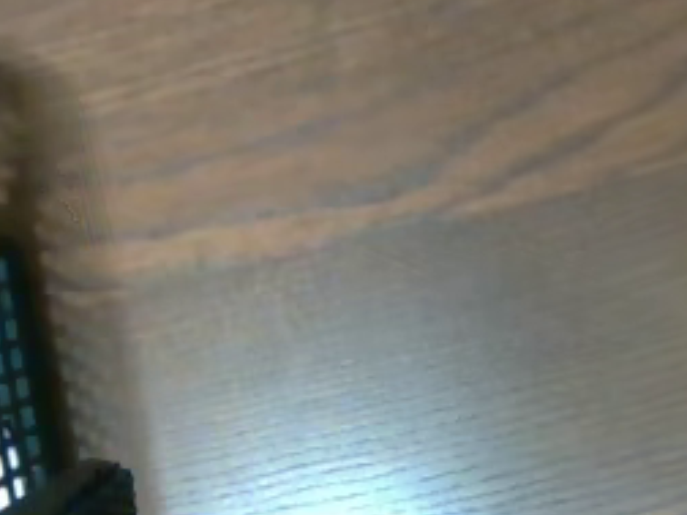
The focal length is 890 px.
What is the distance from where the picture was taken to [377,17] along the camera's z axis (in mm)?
362

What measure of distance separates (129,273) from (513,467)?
0.598ft

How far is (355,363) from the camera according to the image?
373 mm

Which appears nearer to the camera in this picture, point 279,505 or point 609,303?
point 609,303

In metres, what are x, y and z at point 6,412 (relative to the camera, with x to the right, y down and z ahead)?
(-0.131, 0.061, 0.363)

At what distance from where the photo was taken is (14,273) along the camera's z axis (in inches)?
15.42

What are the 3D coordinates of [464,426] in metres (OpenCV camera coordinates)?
(0.051, 0.069, 0.365)

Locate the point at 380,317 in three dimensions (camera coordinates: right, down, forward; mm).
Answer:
(16, 25, 370)

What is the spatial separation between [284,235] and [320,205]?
20mm

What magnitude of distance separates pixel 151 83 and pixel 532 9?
164mm

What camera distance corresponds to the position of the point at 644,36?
1.116 ft

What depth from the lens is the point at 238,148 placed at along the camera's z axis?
14.88 inches

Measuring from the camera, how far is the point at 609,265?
34.9 cm

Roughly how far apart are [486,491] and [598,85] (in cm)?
17.2

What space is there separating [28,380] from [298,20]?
0.188 meters

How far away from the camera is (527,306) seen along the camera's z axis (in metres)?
0.357

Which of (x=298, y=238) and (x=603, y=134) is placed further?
(x=298, y=238)

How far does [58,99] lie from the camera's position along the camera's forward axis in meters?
0.393

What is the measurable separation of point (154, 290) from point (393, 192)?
11.2cm

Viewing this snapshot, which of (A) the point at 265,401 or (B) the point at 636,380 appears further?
(A) the point at 265,401

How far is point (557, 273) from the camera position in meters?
0.354
